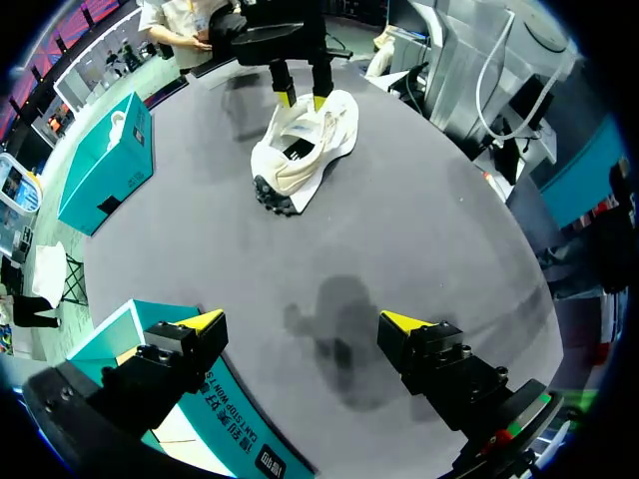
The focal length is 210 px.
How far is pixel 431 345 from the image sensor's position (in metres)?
0.061

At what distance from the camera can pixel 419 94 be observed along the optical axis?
72.0cm

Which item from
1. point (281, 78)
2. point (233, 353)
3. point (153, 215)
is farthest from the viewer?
point (153, 215)

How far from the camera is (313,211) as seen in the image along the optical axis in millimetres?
332

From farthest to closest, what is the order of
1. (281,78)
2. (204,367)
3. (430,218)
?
(430,218)
(281,78)
(204,367)

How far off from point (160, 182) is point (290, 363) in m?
0.457

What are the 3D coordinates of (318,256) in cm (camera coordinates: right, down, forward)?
(0.8, 2.6, 30.8)

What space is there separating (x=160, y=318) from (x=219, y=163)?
31.3cm

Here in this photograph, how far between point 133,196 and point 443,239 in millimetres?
677

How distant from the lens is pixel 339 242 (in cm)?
31.3

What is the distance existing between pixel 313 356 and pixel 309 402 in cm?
7.6

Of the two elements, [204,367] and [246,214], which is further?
[246,214]

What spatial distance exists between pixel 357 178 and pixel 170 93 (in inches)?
32.04

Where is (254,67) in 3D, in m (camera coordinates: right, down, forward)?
(-0.201, -0.588, 0.526)

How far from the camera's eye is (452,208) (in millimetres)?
322

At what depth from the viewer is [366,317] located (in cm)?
27.6

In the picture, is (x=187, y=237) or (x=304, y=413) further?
(x=187, y=237)

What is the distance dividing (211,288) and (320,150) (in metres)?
0.265

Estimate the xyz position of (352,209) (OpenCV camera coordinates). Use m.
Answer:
(0.064, -0.048, 0.330)

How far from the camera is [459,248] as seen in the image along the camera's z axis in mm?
298

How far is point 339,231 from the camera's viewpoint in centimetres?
31.9

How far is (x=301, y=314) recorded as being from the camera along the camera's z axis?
28.2 cm

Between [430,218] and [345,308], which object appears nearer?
[345,308]
